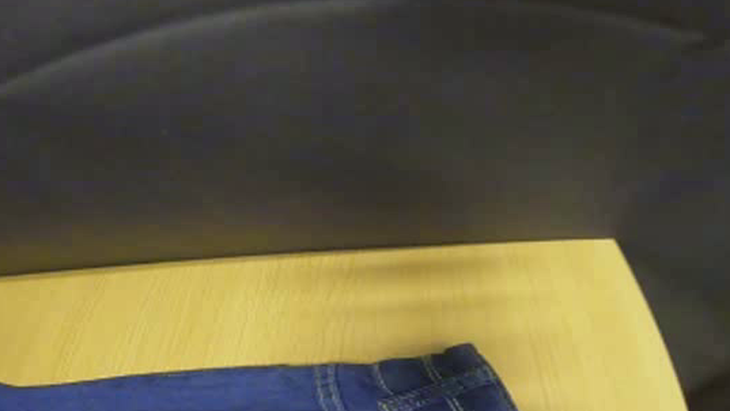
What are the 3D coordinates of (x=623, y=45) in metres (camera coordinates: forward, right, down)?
(0.157, 0.109, -0.087)

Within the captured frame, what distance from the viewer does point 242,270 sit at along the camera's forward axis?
296 millimetres

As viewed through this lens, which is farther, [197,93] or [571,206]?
[571,206]

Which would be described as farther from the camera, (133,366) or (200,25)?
(133,366)

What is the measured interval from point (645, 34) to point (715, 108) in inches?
2.91

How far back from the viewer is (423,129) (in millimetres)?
210

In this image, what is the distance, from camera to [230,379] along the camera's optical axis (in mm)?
206

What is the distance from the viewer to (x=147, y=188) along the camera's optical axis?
0.240m

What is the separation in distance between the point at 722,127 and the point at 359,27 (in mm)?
204

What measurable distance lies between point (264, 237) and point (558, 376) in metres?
0.212

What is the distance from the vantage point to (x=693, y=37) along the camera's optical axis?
0.470 feet

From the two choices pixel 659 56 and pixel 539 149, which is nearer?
pixel 659 56

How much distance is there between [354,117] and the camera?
0.670 feet

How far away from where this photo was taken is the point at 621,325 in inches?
9.54

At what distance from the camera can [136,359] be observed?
0.792ft

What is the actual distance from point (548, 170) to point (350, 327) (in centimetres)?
15.9

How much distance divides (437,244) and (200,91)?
7.47 inches

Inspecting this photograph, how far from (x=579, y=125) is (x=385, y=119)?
0.324 feet

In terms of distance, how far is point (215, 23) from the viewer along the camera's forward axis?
0.156m

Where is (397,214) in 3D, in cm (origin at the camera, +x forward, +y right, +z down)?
(26.8, 2.0, 0.6)

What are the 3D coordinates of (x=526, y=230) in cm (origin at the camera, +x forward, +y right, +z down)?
(28.4, 11.1, 1.7)
